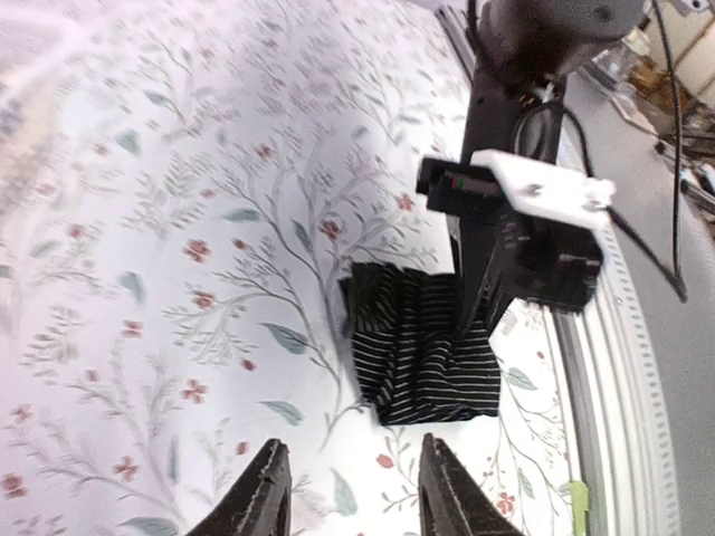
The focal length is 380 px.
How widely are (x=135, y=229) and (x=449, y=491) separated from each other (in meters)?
0.25

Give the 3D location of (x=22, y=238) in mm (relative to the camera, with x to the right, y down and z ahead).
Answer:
(-236, -17, 200)

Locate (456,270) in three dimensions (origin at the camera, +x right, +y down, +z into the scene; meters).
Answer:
(0.066, 0.005, 0.242)

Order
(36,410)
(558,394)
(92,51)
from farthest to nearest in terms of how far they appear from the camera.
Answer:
(92,51)
(558,394)
(36,410)

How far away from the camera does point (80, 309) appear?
195mm

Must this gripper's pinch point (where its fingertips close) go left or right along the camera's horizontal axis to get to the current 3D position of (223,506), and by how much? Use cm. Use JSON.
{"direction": "left", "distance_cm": 2.6}

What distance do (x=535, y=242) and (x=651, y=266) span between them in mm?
436

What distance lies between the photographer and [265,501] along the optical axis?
0.07 meters

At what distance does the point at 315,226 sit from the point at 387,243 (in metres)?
0.06

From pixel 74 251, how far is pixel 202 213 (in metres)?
0.10

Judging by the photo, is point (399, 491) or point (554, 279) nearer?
point (554, 279)

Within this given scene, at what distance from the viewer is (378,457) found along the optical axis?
0.21 meters

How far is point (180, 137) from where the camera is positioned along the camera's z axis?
0.916ft

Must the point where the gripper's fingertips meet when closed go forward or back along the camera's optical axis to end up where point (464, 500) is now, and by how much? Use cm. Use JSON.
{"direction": "back", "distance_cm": 3.1}

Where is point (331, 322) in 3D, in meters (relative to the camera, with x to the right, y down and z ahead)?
(-0.015, 0.038, 0.242)

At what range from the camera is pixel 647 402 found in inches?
11.17

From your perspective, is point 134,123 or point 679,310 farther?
point 679,310

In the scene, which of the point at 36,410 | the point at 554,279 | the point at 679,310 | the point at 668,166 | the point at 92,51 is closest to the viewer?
the point at 554,279

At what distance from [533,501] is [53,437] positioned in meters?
0.31

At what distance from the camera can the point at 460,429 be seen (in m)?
0.23

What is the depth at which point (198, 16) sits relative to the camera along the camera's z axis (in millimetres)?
378

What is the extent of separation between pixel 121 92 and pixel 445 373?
1.180ft

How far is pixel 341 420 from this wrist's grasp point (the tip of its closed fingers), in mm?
127

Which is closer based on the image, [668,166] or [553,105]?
[553,105]

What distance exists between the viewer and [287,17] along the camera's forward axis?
0.42m

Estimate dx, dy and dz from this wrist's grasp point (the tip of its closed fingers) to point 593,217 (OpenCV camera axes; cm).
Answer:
(8.2, -6.7, 1.9)

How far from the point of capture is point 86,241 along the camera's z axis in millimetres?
216
